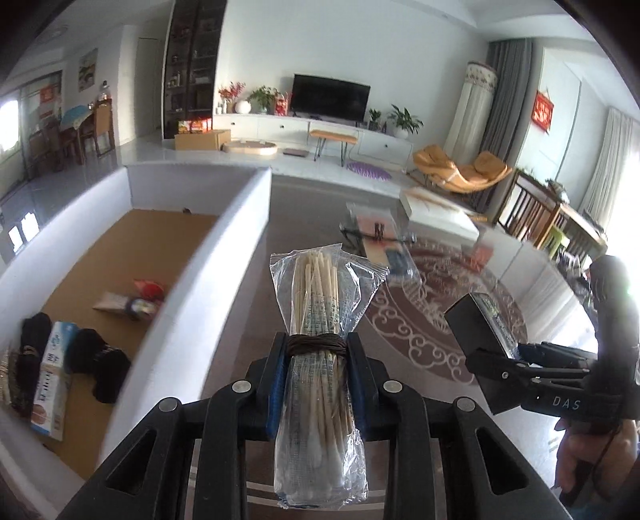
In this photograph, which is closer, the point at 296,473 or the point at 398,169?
the point at 296,473

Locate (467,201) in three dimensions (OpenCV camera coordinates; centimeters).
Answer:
(156.0, -75.1, 209.8)

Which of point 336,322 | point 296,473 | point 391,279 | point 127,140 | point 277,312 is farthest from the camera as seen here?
point 127,140

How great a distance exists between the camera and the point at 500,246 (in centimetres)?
57.4

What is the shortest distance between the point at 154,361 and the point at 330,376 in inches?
4.63

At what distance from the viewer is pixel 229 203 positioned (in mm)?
401

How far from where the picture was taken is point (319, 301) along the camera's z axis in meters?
0.122

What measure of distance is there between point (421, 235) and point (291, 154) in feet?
7.544

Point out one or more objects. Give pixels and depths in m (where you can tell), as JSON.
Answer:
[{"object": "clear packet", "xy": [380, 236]}, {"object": "blue-and-white carton", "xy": [54, 376]}, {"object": "glass table", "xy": [256, 280]}, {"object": "small packet", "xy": [128, 304], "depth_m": 0.239}, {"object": "white-walled bin", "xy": [224, 240], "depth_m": 0.233}]

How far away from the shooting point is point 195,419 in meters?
0.062

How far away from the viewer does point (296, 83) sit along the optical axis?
2.136m

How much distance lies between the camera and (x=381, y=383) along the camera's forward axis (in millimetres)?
77

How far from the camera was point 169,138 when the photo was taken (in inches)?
97.03

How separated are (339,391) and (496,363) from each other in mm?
156

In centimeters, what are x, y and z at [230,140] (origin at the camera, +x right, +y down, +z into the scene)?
(-99.7, -157.0, 244.3)

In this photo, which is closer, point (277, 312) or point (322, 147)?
point (277, 312)

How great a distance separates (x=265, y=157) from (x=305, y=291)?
2484 millimetres

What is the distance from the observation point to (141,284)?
0.892 ft
